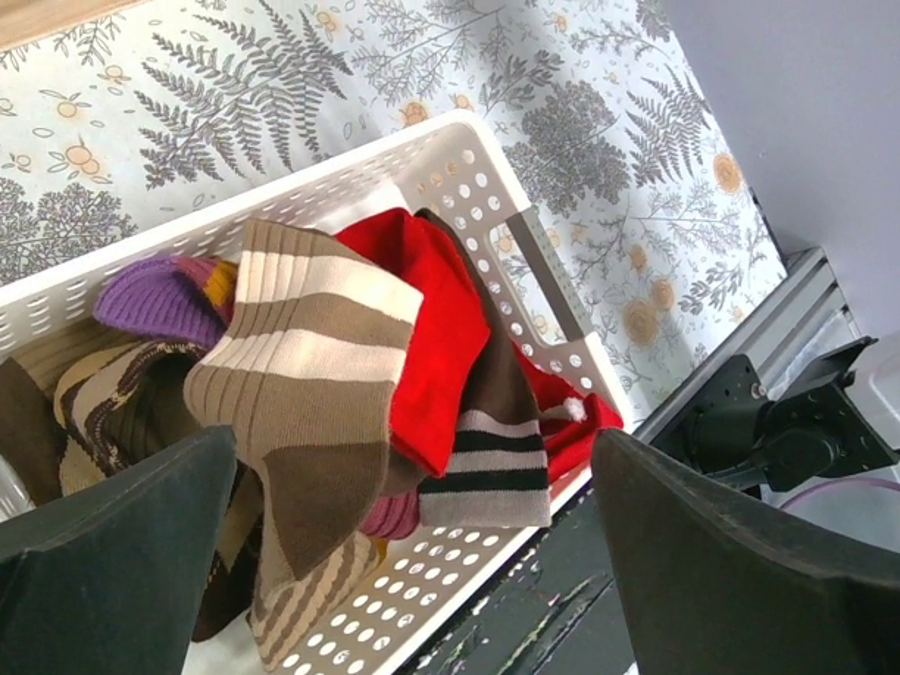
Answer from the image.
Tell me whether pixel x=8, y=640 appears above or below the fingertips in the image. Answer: below
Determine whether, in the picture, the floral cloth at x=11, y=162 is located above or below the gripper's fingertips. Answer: above
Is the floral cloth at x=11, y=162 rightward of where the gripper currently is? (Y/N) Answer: N
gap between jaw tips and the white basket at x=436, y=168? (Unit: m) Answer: about 0.261 m
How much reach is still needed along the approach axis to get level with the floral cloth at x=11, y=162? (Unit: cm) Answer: about 18.3 cm
